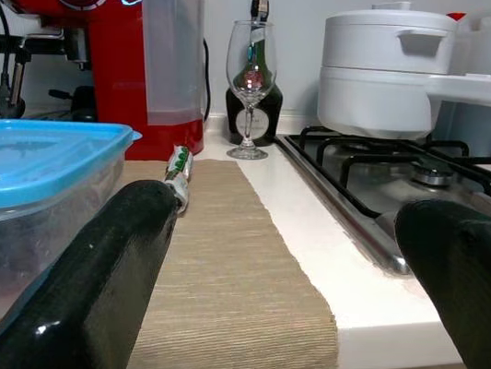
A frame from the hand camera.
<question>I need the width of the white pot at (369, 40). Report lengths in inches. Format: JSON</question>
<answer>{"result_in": 2.9}</answer>
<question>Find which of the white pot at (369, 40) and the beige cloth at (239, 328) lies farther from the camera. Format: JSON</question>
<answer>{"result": "white pot"}</answer>
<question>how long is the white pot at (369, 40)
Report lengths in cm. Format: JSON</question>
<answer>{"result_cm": 17.3}</answer>
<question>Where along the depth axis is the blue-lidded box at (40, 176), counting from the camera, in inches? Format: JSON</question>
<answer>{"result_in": 7.0}</answer>
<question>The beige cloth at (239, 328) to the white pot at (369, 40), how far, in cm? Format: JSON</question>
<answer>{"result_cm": 42.1}</answer>
